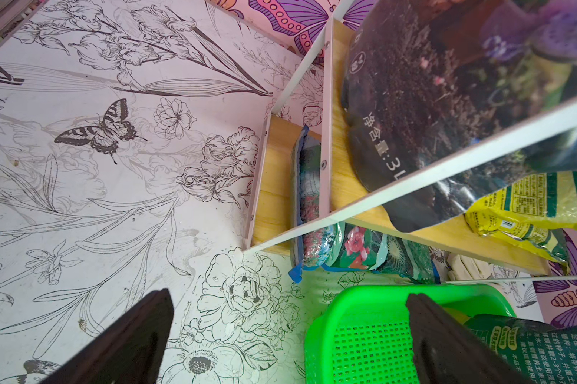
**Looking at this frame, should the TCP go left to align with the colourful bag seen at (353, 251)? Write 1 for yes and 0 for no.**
0

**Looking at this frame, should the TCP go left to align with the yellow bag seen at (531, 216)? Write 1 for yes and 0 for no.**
0

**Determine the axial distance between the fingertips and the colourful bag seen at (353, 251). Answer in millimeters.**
160mm

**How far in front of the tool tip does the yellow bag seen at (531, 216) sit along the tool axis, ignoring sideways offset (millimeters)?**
103mm

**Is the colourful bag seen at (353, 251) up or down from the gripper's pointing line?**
down

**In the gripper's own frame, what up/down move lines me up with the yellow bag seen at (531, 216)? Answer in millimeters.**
down: 39mm

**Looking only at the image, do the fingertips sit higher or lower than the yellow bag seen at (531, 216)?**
lower

